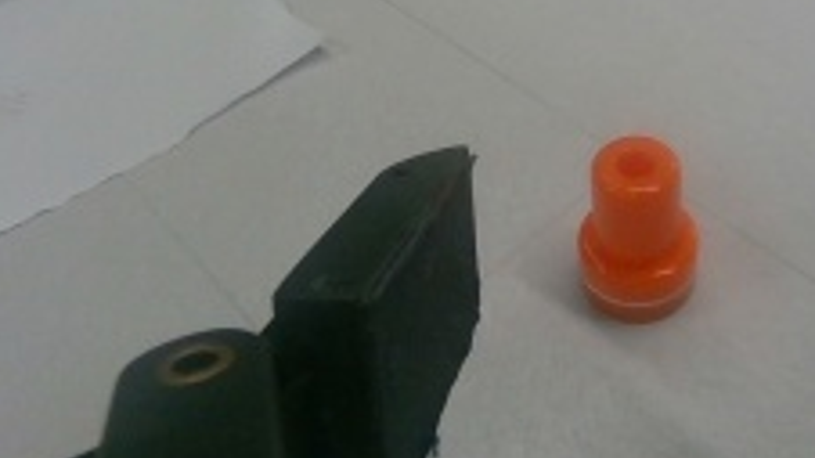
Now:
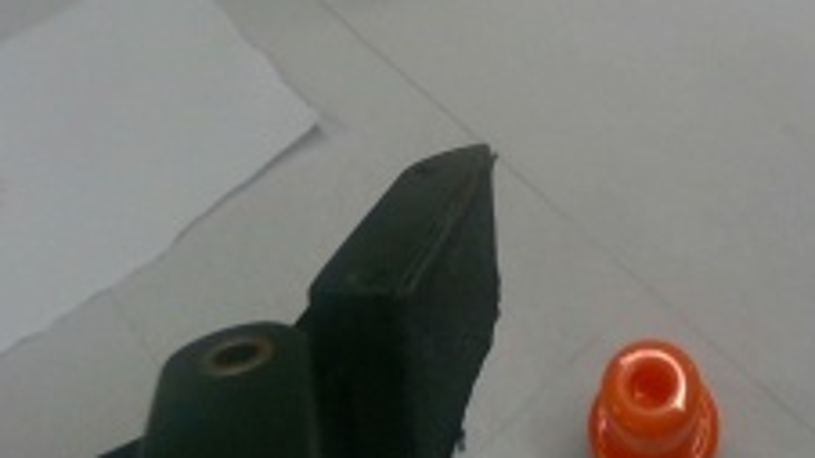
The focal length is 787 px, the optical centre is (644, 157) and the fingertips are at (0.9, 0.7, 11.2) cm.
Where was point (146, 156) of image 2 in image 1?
[160, 74]
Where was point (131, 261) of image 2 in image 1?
[146, 153]
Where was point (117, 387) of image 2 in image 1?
[129, 257]
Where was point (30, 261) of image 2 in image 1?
[48, 155]
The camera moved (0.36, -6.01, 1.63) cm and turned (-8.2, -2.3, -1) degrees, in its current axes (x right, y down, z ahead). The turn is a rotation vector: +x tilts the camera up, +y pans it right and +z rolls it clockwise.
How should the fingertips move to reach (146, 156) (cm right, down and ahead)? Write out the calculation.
Match in image 1: (160, 74)
Lens distortion: small
Corrected for the turn = (160, 74) rotated by (8.2, 2.3, 1) degrees = (193, -47)
Parallax in y = -47 − 156 = -203 px
Pixels from centre = -47 − 157 = -204 px
Depth = (focal length × move down − pixels from centre × move ahead) ÷ parallax = (787 × (-6.01) − (-204) × 1.63) ÷ (-203) = (-4729.87 − (-332.52)) ÷ (-203) = -4397.35 ÷ (-203) = 21.7 cm
Right of the camera ≈ -13.9 cm
Down from the camera ≈ 0.0 cm
Offset = (right, down, depth) − fingertips = (-13.9, 0.0, 21.7) − (0.9, 0.7, 11.2) = (-14.8, -0.7, 10.5) cm
Between the fingers? no
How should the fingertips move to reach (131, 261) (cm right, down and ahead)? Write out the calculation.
Match in image 1: (146, 153)
Lens distortion: small
Corrected for the turn = (146, 153) rotated by (8.2, 2.3, 1) degrees = (185, 33)
Parallax in y = 33 − 261 = -228 px
Pixels from centre = 33 − 157 = -124 px
Depth = (focal length × move down − pixels from centre × move ahead) ÷ parallax = (787 × (-6.01) − (-124) × 1.63) ÷ (-228) = (-4729.87 − (-202.12)) ÷ (-228) = -4527.75 ÷ (-228) = 19.9 cm
Right of the camera = (x − centre x) × depth ÷ focal length = (131 − 644) × 19.9 ÷ 787 = -13.0 cm
Down from the camera = (y − centre y) × depth ÷ focal length = (261 − 157) × 19.9 ÷ 787 = 2.6 cm
Offset = (right, down, depth) − fingertips = (-13.0, 2.6, 19.9) − (0.9, 0.7, 11.2) = (-13.9, 1.9, 8.7) cm
Between the fingers? no
